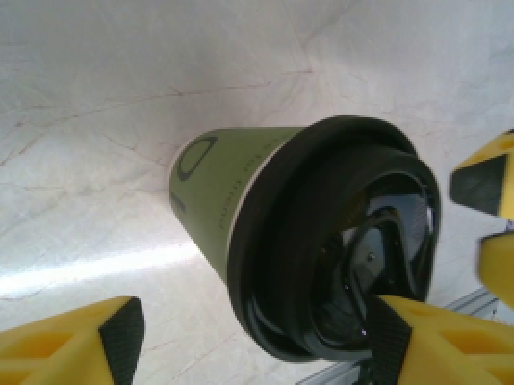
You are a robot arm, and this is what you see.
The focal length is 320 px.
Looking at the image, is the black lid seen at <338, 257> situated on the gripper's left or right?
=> Going by the photo, right.
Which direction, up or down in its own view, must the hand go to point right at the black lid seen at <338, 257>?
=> Camera frame says up.
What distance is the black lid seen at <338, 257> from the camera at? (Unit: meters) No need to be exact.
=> 0.09 m or so.
